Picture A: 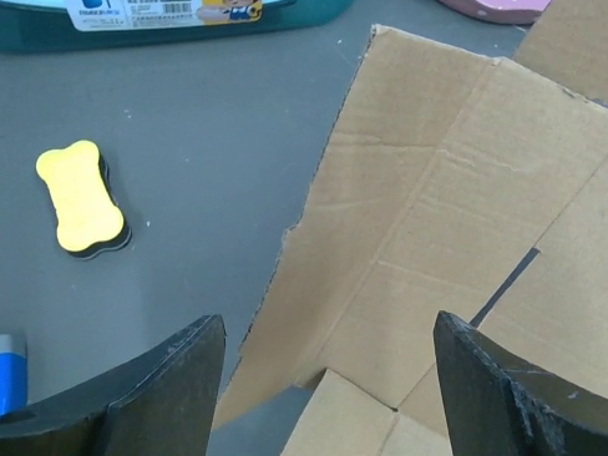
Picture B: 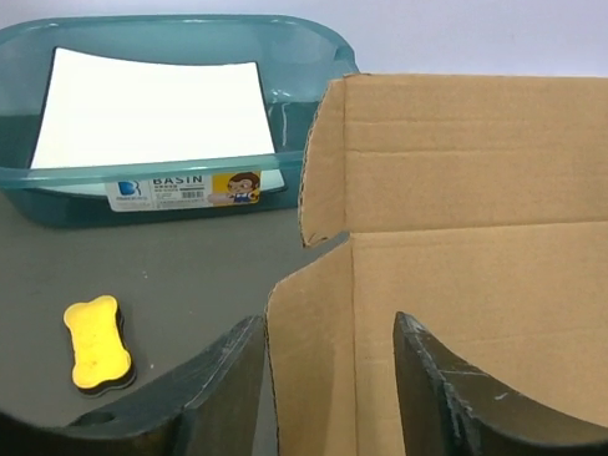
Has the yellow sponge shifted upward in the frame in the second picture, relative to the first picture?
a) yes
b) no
b
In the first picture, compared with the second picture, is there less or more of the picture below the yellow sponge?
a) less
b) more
b
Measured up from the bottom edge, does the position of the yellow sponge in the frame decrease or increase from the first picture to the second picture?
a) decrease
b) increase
a
